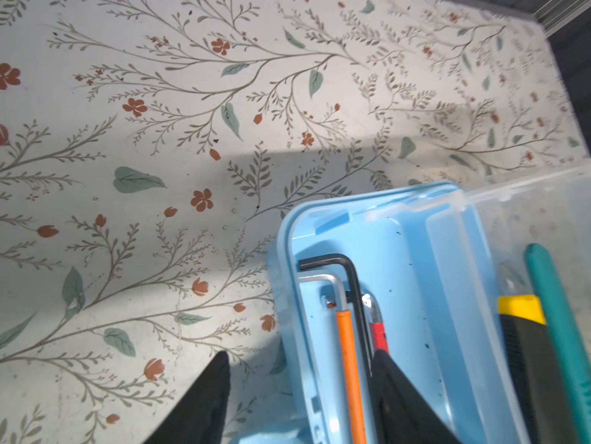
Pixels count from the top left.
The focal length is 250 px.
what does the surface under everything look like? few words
Pale floral-patterned covering
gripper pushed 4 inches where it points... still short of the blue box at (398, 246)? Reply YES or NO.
YES.
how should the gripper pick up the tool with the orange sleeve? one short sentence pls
Grip it across the orange sleeve and lift it straight up, keeping clear of the black bent rod beside it.
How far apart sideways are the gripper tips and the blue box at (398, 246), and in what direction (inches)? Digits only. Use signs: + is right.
+3.9
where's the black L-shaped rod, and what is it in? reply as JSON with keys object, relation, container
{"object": "black L-shaped rod", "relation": "in", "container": "light blue box"}
